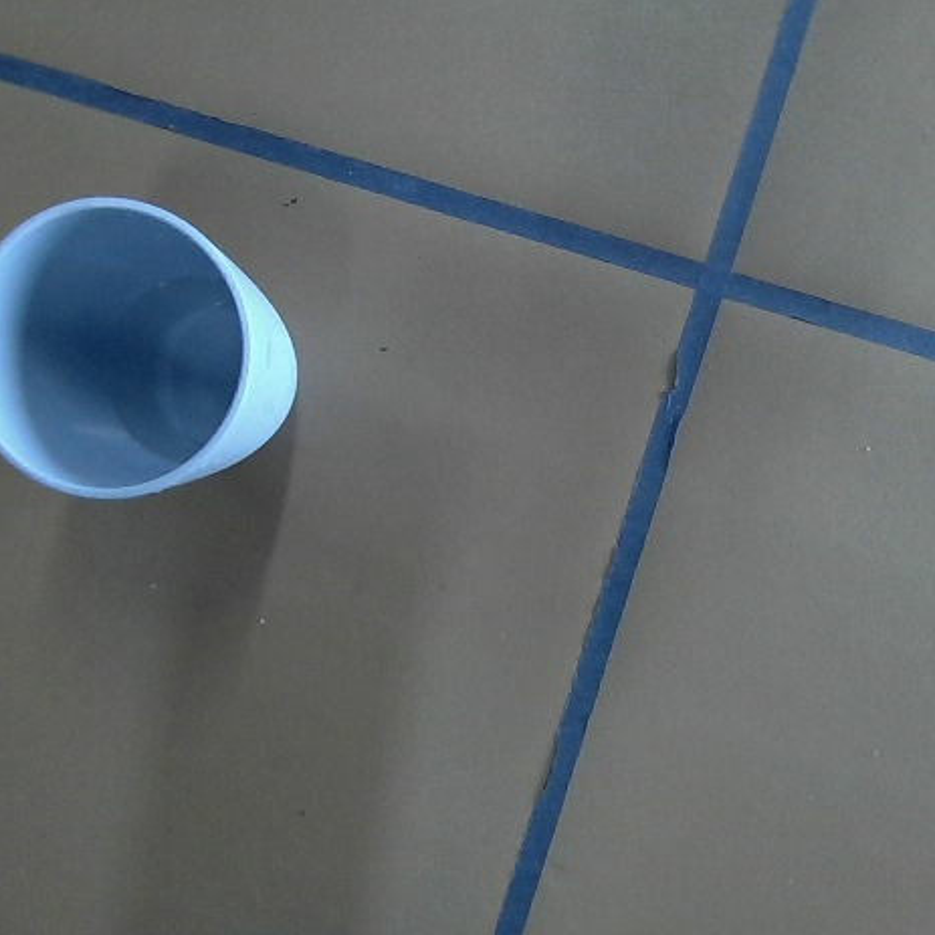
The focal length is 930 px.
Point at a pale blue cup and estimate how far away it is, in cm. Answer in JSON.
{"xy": [130, 368], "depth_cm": 33.0}
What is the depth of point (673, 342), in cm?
34.5
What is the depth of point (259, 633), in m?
0.350
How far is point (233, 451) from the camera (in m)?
0.277
